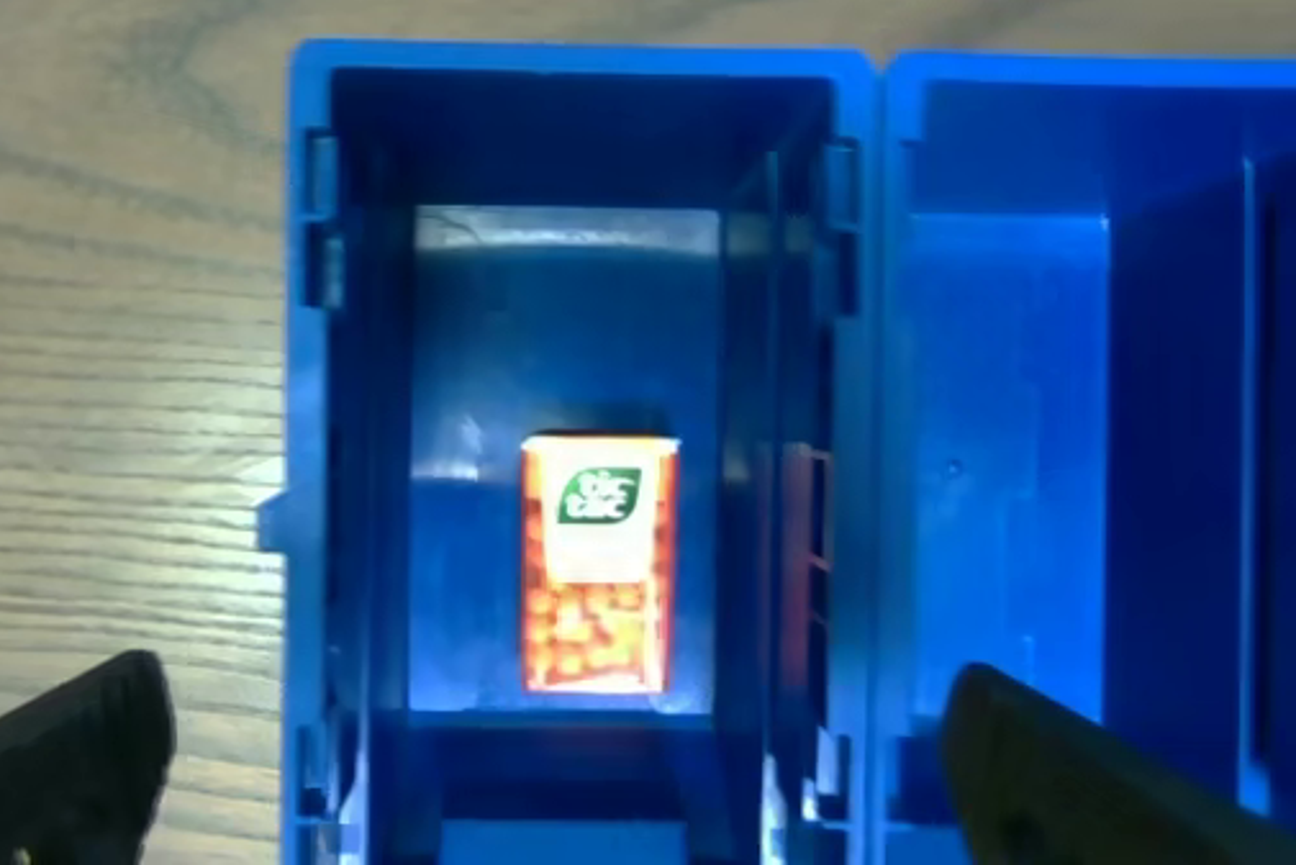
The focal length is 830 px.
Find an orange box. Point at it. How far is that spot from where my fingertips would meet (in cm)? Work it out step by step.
Where the fingertips would meet: at (541, 713), depth ≈ 9.6 cm
Orange box: at (599, 478), depth ≈ 18.0 cm
Ahead = object depth - fingertip depth = 18.0 - 9.6 = 8.4 cm
Right of the fingertips ≈ 1.3 cm
Down from the fingertips ≈ -2.0 cm
Straight-line distance = √(ahead² + right² + down²) = √(8.4² + 1.3² + (-2.0)²) = 8.7 cm
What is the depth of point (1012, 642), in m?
0.22
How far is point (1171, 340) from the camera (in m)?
0.19
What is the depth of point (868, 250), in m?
0.14
